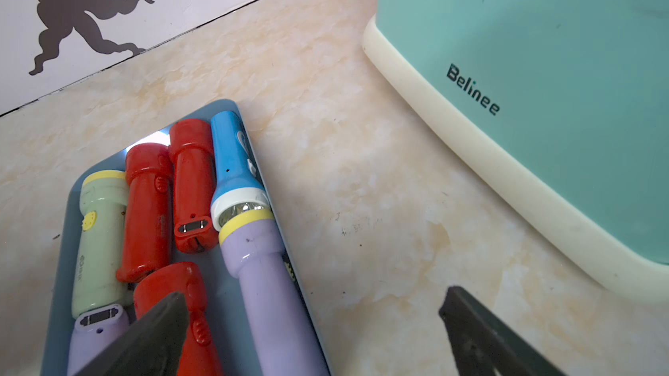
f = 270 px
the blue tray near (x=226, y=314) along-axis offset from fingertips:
7.6 centimetres
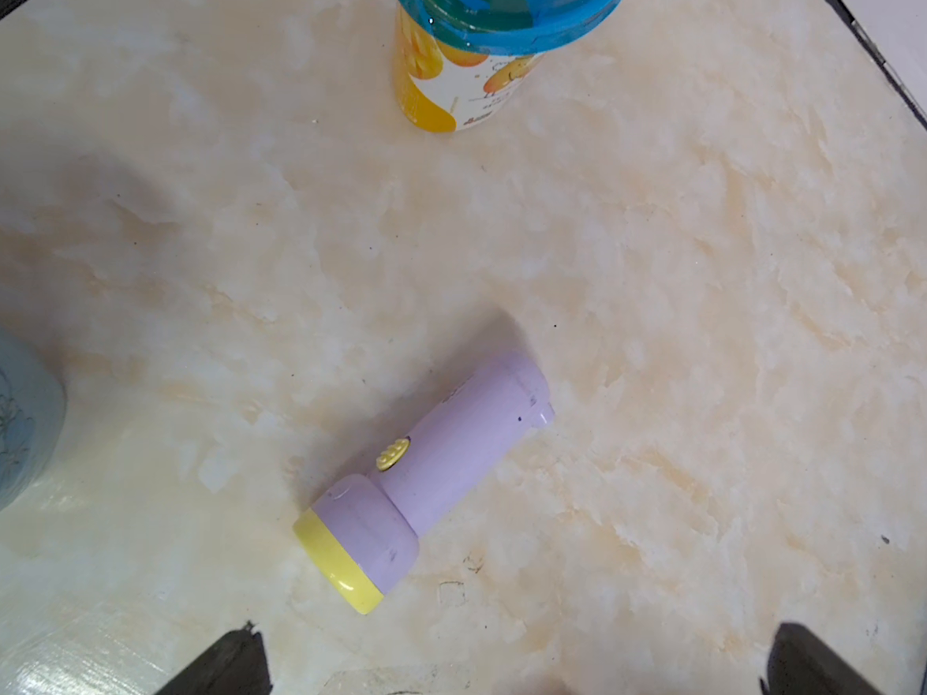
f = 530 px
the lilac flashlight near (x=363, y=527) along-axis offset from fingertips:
9.0 centimetres
